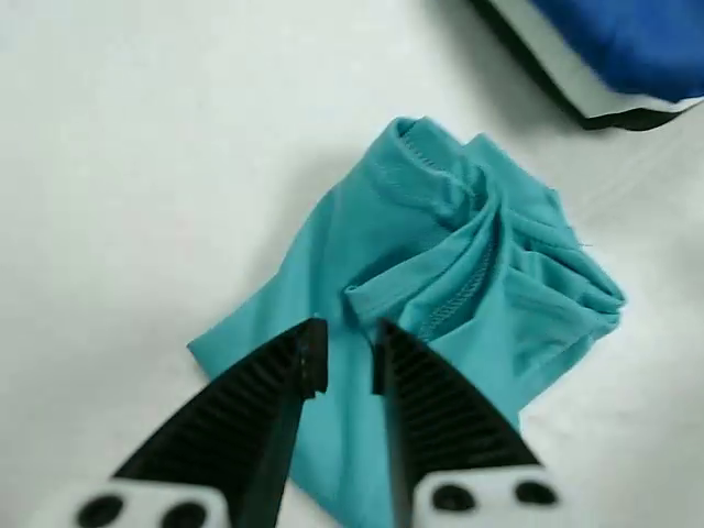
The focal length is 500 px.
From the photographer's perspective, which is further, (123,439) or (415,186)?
(123,439)

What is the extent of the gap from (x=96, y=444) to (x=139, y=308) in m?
0.07

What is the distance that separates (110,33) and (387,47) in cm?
14.3

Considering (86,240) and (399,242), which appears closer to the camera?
(399,242)

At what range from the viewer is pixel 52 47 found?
0.848ft

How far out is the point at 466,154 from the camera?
204mm

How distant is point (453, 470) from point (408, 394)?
2.2 centimetres

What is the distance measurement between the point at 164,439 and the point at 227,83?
0.21 metres

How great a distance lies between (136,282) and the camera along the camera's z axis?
0.25 metres

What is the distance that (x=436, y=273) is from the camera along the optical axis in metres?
0.21

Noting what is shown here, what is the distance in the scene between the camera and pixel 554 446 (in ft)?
0.77

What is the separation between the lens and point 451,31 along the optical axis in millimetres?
244

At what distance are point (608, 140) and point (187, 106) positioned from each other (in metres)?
0.21

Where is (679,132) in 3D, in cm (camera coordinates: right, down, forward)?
(15.4, -6.2, 23.4)

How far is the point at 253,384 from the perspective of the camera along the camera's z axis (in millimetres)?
104

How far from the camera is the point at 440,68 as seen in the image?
0.24 m

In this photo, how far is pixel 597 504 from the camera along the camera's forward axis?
9.22 inches

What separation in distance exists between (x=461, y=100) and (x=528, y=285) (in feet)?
0.32

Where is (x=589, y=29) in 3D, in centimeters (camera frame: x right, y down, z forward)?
(8.7, -8.6, 18.3)

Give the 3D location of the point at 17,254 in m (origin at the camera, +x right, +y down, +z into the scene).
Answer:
(-0.172, -0.005, 0.256)
